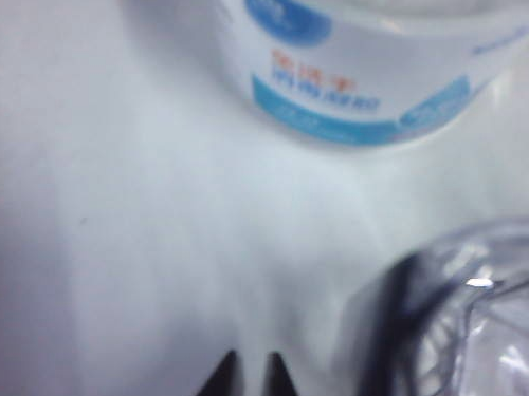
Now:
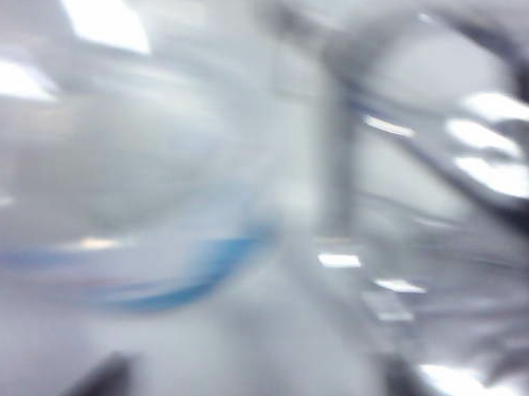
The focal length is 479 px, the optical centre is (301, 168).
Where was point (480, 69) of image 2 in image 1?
out of view
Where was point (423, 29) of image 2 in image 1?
out of view
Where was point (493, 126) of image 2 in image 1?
out of view
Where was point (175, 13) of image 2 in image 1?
out of view
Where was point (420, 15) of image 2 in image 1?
out of view
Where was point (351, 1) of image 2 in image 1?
out of view
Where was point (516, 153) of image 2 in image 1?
out of view
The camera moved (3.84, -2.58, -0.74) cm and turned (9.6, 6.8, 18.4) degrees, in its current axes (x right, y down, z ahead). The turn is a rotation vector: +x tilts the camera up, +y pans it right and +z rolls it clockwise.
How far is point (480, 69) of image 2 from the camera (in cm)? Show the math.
In image 1: out of view, so can't triangulate
Depth by eye ≈ 19.3 cm
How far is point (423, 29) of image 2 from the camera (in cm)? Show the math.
In image 1: out of view, so can't triangulate
Depth by eye ≈ 20.1 cm
